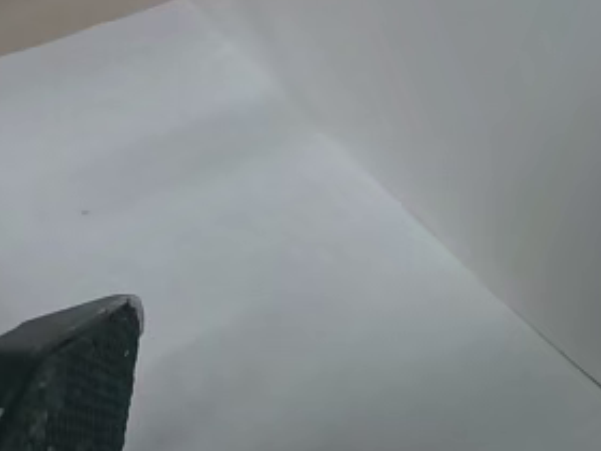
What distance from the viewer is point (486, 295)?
136 millimetres

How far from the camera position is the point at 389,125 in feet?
0.456

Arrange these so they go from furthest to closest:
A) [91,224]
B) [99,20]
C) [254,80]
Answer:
[99,20], [254,80], [91,224]

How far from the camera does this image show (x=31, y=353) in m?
0.076

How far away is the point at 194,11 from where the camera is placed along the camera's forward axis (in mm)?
204

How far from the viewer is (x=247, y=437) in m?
0.126

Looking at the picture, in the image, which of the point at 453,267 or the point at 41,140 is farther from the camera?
the point at 41,140

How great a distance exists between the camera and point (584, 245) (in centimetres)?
10.5

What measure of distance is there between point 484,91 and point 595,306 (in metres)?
0.032

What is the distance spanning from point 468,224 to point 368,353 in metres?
0.025

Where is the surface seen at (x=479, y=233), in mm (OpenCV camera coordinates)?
(27, 1, 129)

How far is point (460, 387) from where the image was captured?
125mm

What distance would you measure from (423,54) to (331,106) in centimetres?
4.3

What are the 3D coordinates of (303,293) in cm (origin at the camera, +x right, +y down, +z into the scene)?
(0.0, 1.1, 14.3)

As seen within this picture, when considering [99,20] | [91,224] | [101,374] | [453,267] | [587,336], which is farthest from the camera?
[99,20]

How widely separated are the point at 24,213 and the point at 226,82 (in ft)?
0.162

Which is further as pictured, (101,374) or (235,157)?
(235,157)

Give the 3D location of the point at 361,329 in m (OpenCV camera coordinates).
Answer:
(0.010, 0.017, 0.136)

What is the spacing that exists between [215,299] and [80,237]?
3.2 cm

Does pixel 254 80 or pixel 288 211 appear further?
pixel 254 80

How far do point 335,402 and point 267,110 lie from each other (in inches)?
2.80

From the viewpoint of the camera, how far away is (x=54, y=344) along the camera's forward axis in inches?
3.13

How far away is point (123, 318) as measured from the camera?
0.098m
